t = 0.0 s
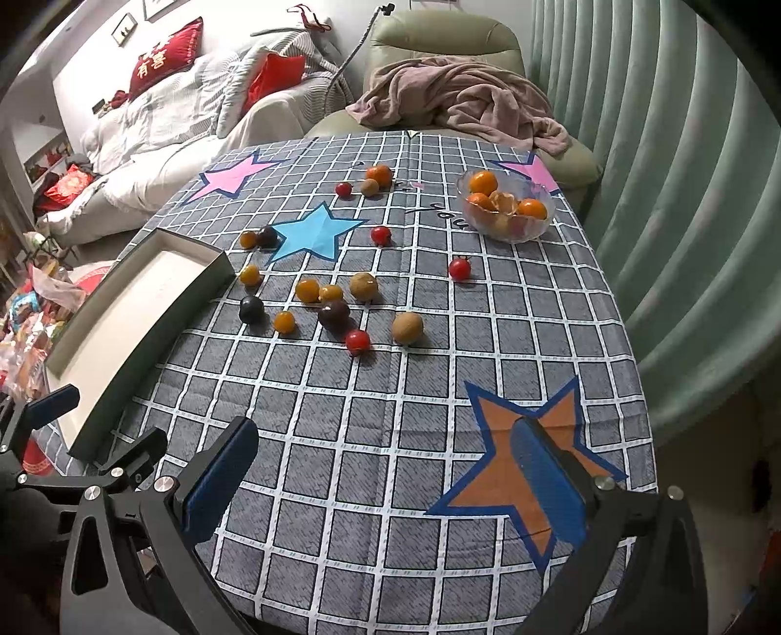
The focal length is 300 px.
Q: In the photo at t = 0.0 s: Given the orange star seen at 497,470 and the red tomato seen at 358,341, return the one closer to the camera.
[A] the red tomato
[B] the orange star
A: [B] the orange star
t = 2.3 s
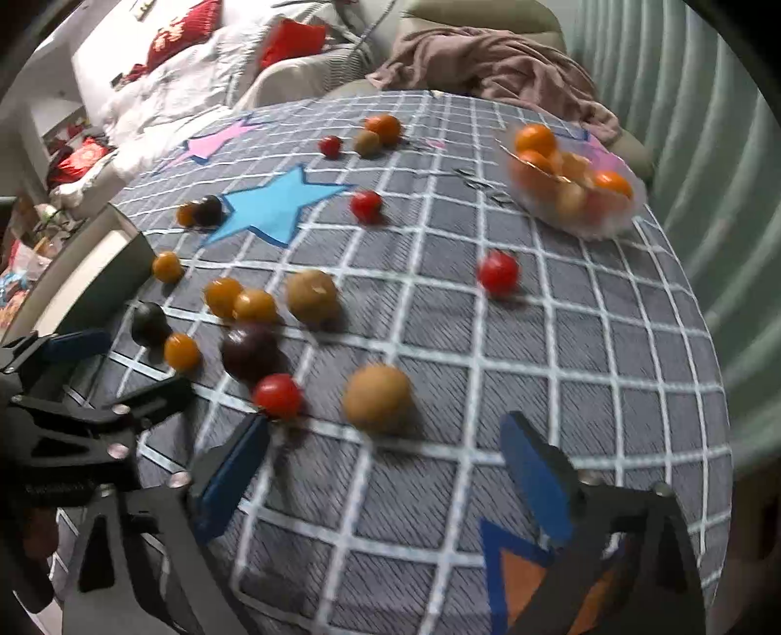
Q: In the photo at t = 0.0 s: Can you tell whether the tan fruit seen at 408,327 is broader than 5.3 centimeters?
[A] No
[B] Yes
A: [A] No
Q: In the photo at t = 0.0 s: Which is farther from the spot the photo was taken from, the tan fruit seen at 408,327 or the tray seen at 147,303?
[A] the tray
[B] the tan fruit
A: [A] the tray
